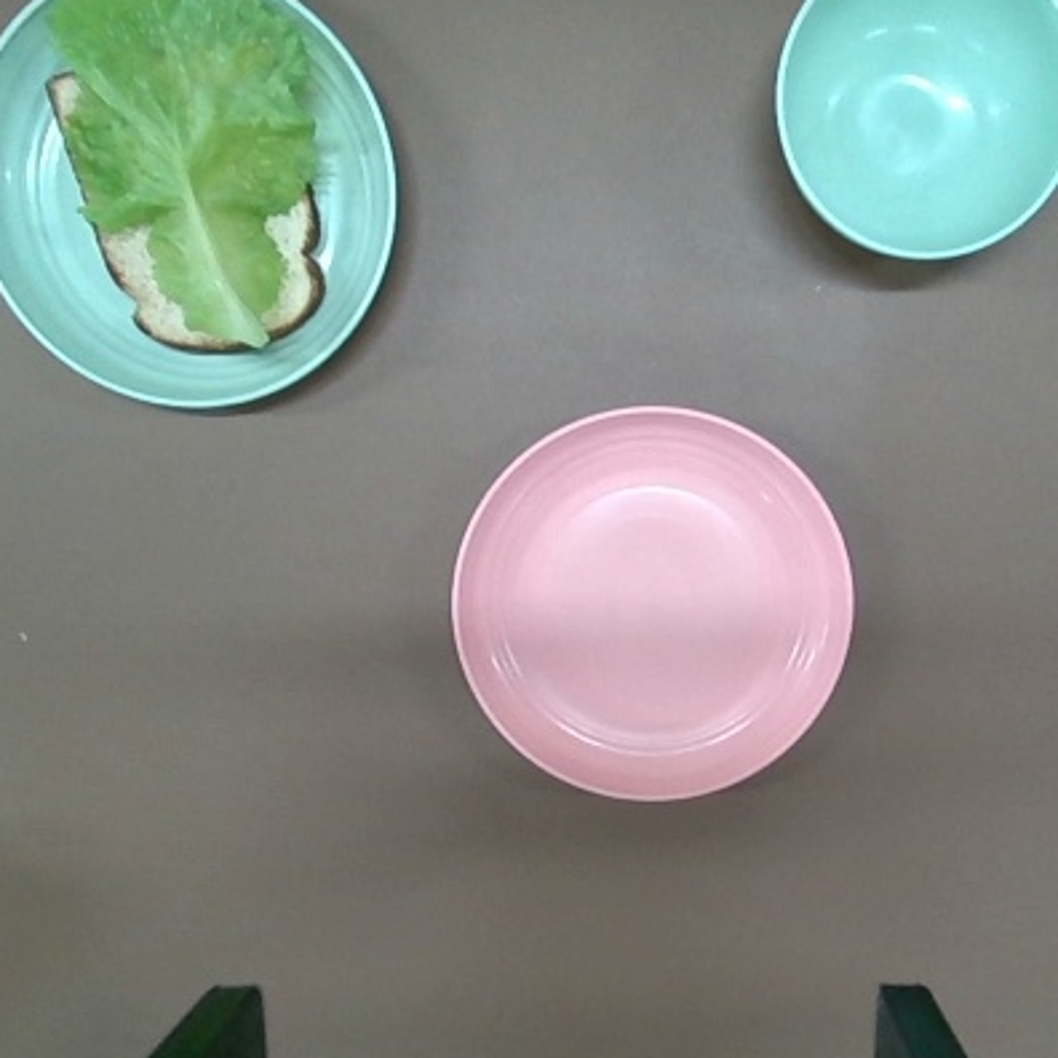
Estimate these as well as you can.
Q: Suppose a robot drags the pale green bowl located at (x=931, y=97) a little to the right. Relative to the image, is that away from the centre or toward the centre?
A: away from the centre
Q: Tapping the sky-blue plate located at (x=33, y=233) on its left edge sends it which way, away from the centre or toward the centre of the image?
A: toward the centre
